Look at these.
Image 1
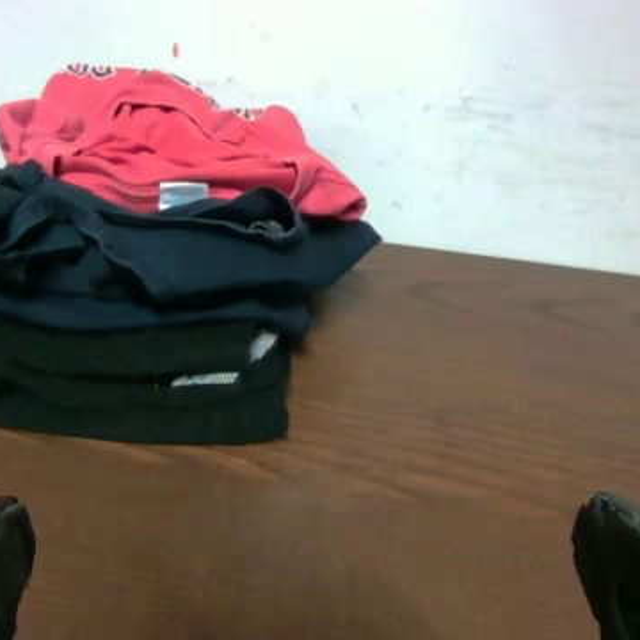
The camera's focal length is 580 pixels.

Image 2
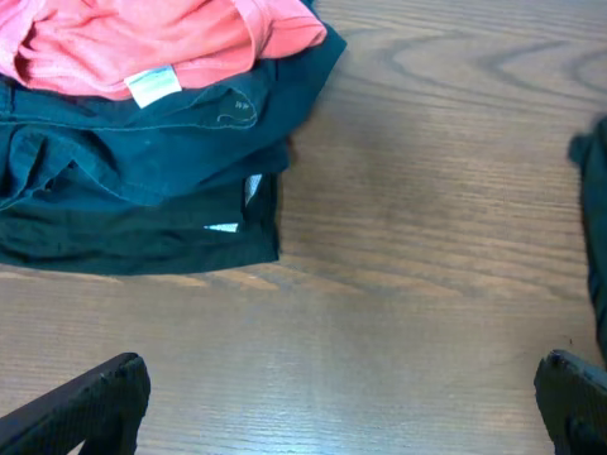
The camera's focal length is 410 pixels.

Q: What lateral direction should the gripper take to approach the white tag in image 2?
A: Left.
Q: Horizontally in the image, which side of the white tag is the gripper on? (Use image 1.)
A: Right.
